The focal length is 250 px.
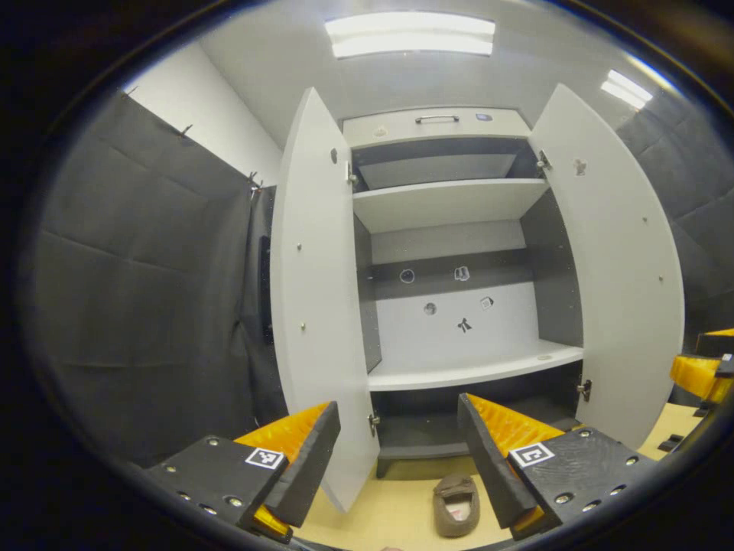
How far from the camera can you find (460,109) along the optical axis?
550 mm

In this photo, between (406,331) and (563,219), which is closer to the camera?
(563,219)

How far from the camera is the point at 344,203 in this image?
0.515 m

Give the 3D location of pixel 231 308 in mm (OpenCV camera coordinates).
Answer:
(-553, 148, 875)

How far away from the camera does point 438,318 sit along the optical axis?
0.695m

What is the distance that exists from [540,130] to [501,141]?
13.1 centimetres

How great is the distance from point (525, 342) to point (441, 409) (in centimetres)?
34.3

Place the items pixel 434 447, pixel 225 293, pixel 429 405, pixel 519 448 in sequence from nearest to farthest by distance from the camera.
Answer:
pixel 519 448 < pixel 434 447 < pixel 429 405 < pixel 225 293

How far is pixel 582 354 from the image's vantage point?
340 mm

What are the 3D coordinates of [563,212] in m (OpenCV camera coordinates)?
(0.452, -0.172, 0.415)

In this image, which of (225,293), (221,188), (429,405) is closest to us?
(429,405)

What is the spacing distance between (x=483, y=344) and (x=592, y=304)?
366 millimetres

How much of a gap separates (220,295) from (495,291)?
3.385 ft

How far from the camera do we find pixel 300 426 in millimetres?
113

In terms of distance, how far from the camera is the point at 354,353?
428 mm

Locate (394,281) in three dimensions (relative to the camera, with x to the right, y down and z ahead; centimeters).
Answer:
(8.6, 2.0, 75.0)

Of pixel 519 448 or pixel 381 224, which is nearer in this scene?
pixel 519 448

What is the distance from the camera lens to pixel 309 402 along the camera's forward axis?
24.0cm

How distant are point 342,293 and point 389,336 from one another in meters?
0.361

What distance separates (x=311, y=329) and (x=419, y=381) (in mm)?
283

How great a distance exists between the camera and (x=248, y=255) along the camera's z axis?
0.973 m

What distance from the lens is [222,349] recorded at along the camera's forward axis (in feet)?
2.665

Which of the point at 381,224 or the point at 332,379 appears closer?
the point at 332,379
